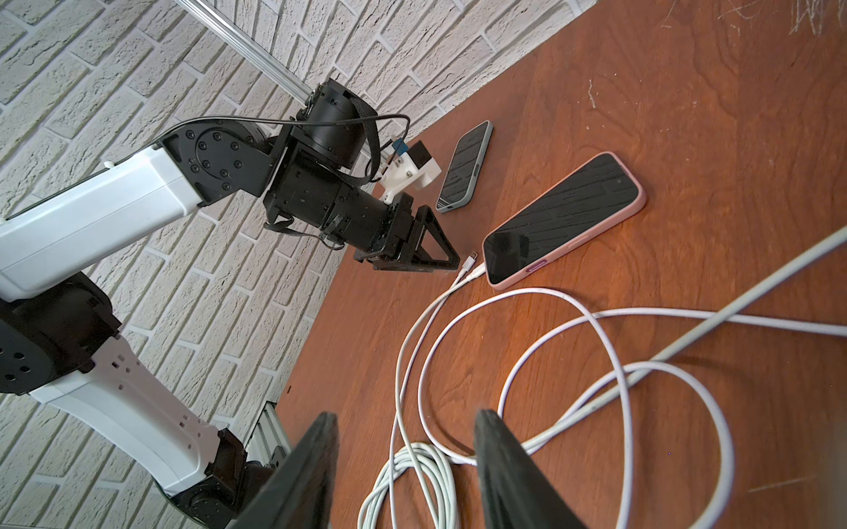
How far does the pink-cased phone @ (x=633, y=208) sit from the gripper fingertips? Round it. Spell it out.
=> twenty-five centimetres
